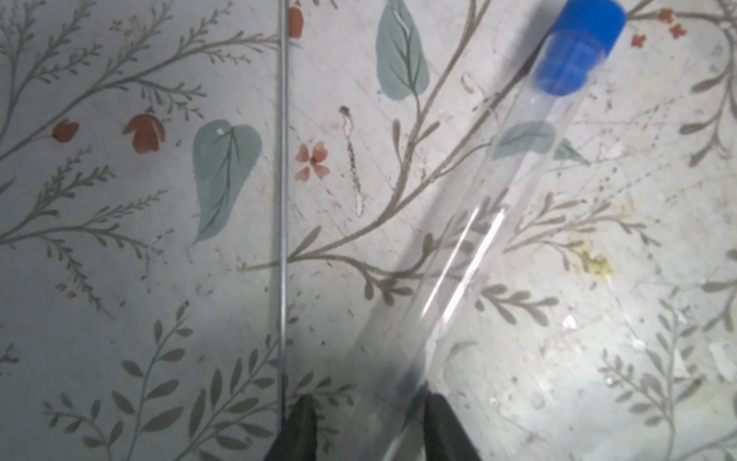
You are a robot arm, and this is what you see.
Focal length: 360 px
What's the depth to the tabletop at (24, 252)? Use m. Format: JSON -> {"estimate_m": 0.106}
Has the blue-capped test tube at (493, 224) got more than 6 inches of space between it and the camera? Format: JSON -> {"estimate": false}
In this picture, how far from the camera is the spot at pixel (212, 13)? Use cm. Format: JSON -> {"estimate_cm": 10.1}
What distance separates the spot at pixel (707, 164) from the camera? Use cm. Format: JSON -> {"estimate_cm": 9.6}
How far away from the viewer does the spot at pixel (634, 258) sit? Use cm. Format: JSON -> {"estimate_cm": 9.8}
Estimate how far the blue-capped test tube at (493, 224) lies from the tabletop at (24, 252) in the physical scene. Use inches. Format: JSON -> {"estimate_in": 5.4}
